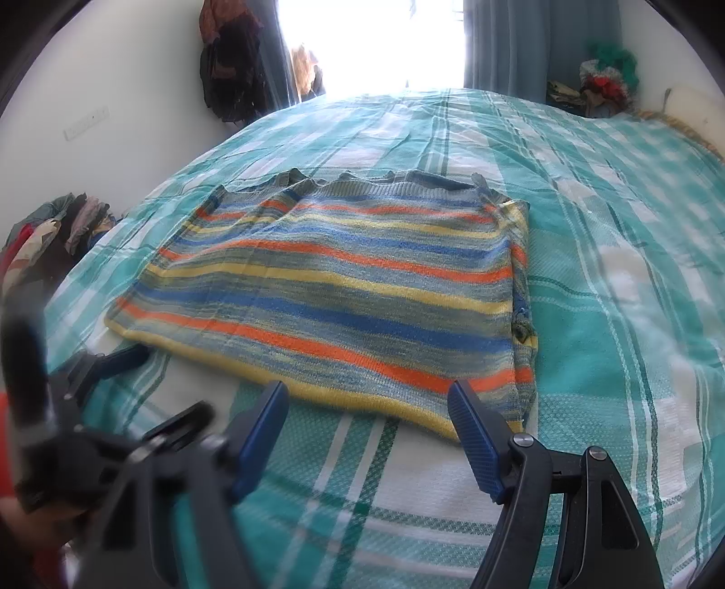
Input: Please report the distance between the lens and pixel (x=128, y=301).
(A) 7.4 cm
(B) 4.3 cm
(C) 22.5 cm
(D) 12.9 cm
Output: C
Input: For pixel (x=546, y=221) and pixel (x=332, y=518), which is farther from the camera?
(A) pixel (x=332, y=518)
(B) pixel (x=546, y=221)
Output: B
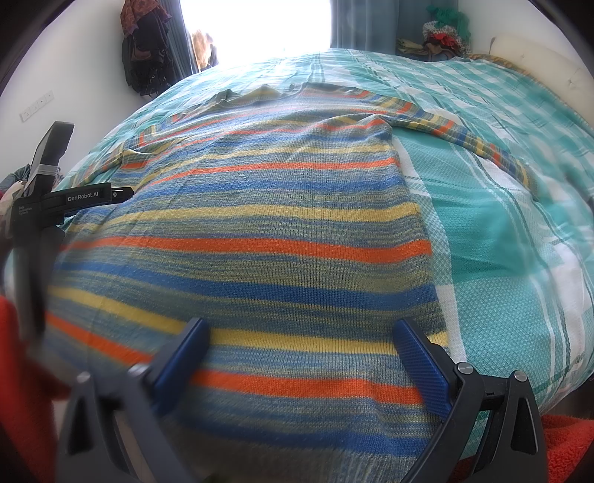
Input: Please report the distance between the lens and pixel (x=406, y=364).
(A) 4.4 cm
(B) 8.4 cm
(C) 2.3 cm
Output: B
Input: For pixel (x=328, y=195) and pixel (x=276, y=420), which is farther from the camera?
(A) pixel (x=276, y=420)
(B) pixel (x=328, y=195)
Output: B
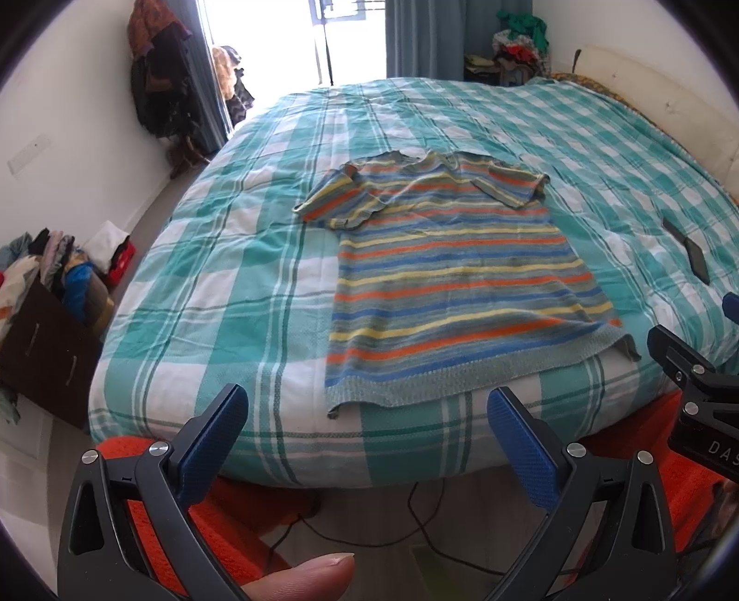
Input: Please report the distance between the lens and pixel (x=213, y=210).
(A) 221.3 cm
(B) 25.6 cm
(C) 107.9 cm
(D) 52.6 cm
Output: D
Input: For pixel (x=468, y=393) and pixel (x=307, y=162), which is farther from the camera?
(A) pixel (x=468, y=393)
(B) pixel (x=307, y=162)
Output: B
